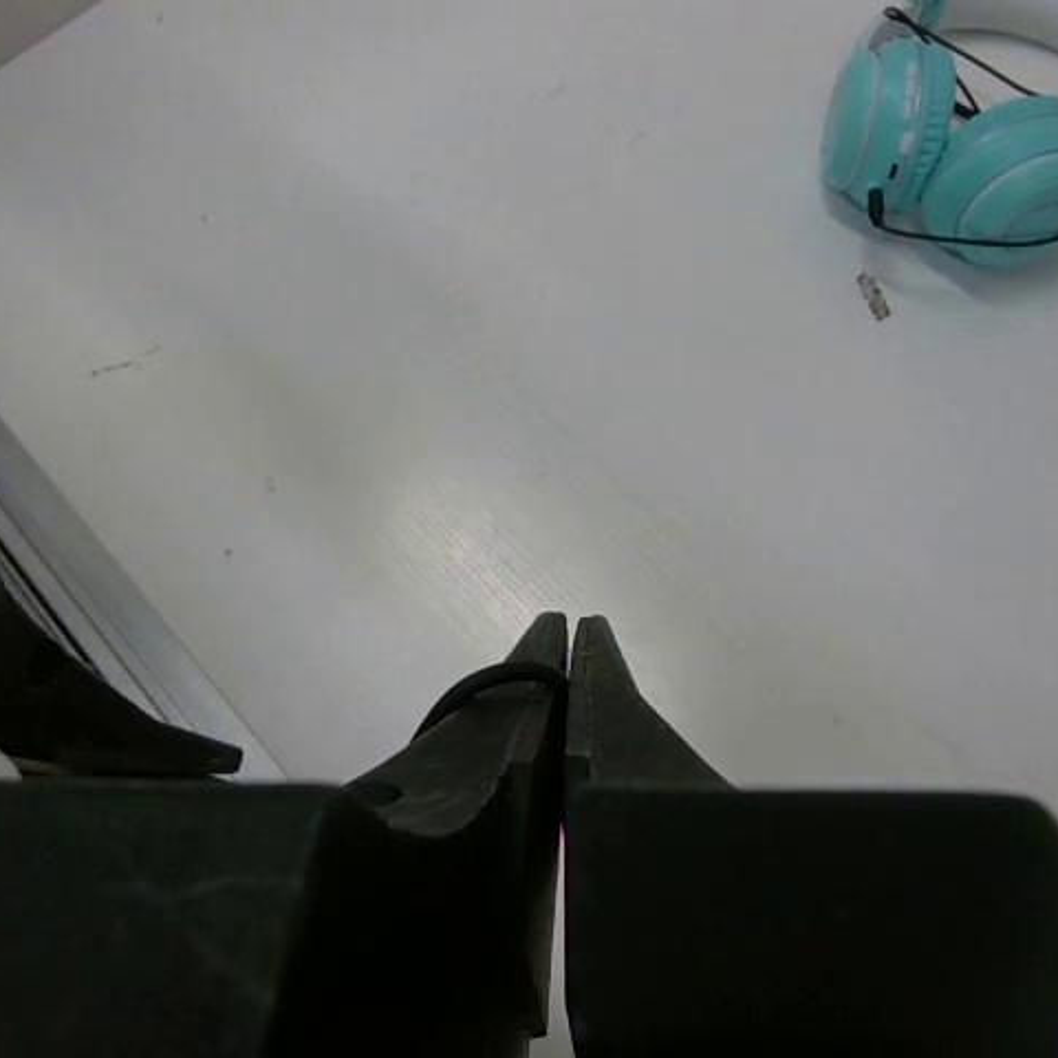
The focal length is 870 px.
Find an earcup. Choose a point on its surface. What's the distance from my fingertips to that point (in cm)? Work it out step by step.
Where the fingertips would meet: pixel (571, 634), depth ≈ 14.9 cm
Earcup: pixel (1019, 170), depth ≈ 40.6 cm
Forward = object depth − fingertip depth = 40.6 − 14.9 = 25.7 cm
Right of the fingertips ≈ 20.2 cm
Down from the fingertips ≈ -18.6 cm
Straight-line distance = √(forward² + right² + down²) = √(25.7² + 20.2² + (-18.6)²) = 37.6 cm
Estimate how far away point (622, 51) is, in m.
0.542
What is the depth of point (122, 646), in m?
0.425
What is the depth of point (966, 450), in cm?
43.1
